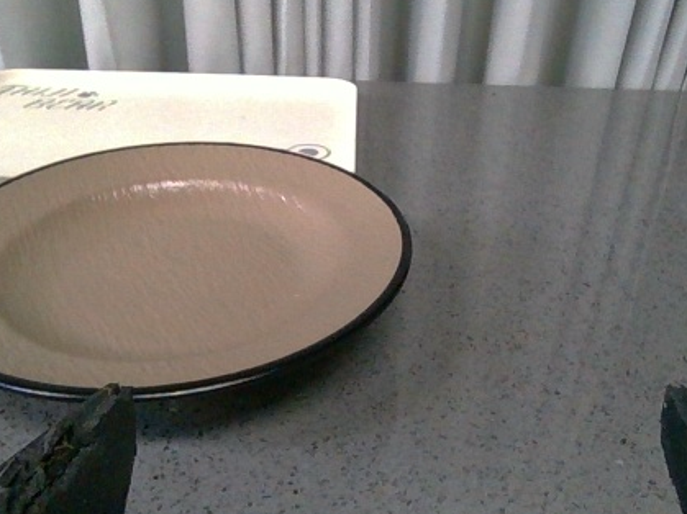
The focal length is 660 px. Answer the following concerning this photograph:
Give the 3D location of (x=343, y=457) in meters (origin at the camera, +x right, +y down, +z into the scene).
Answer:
(0.000, 0.078, 0.253)

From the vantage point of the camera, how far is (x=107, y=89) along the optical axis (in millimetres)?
645

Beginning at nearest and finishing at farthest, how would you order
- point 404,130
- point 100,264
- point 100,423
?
point 100,423, point 100,264, point 404,130

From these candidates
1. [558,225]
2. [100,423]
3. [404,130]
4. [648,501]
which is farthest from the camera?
[404,130]

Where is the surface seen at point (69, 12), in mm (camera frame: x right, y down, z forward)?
(-304, -272, 715)

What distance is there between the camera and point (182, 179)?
1.241 ft

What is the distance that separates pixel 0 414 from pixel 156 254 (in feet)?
0.360

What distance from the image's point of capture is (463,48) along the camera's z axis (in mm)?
737

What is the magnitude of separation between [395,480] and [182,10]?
62.3cm

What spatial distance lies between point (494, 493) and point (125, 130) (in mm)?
444

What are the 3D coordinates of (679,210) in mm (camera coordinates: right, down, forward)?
(236, -33, 461)

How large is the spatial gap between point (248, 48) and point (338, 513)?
58.6cm

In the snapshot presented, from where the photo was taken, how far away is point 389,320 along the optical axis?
0.334m

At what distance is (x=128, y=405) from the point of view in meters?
0.098

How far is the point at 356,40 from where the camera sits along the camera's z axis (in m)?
0.714

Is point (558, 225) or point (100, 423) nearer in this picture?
point (100, 423)

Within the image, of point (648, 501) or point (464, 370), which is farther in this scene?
point (464, 370)

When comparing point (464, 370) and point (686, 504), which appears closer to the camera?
point (686, 504)

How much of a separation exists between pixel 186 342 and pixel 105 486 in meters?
0.208

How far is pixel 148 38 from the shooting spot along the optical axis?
2.392 ft

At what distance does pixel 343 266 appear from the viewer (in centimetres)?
30.8

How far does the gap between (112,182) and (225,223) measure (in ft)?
0.226

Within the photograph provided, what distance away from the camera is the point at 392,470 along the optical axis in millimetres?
249
